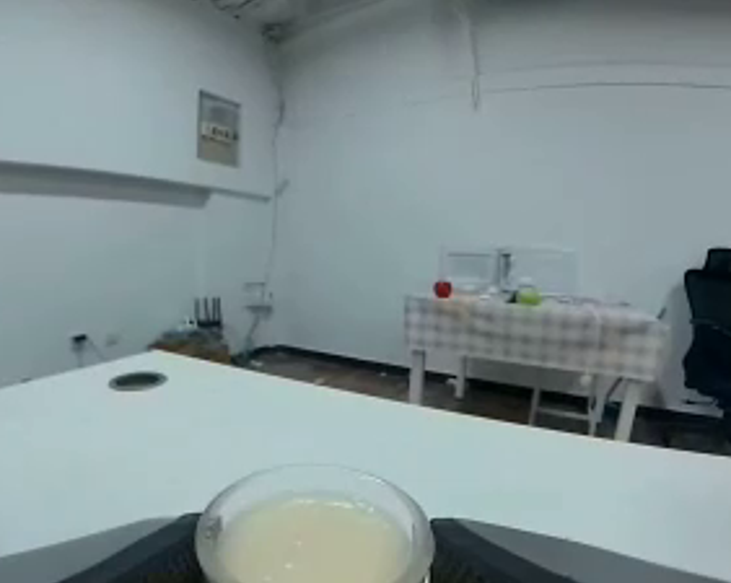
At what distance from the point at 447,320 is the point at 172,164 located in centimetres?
218.1

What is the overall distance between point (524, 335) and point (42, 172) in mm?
2659

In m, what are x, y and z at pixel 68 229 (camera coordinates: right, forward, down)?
(-1.784, 1.970, -0.415)

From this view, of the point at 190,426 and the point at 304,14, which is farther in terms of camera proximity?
the point at 304,14

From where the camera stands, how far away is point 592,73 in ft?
7.543

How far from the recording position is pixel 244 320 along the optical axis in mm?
3308

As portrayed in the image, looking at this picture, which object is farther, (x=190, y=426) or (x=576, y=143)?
(x=576, y=143)

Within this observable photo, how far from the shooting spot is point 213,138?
282.2 centimetres

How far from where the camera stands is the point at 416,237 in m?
2.941

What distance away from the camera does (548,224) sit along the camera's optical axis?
2521 millimetres

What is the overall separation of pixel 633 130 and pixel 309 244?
2.557 m

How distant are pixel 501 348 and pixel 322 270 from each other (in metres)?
2.033

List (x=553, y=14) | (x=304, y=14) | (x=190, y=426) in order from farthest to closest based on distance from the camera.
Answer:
(x=304, y=14) > (x=553, y=14) > (x=190, y=426)

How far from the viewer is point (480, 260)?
2.290 m

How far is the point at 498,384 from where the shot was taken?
2743mm

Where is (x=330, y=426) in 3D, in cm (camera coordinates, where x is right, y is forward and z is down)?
(-3.0, 33.7, 12.1)

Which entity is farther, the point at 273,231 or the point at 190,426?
the point at 273,231

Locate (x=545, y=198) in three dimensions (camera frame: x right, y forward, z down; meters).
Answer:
(1.204, 2.518, -0.628)

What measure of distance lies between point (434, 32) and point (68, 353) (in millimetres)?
3418

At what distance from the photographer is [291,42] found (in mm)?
3278

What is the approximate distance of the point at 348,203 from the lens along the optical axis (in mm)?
3167

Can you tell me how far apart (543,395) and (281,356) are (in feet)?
7.237

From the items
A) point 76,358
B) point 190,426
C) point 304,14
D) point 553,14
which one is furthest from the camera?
point 304,14
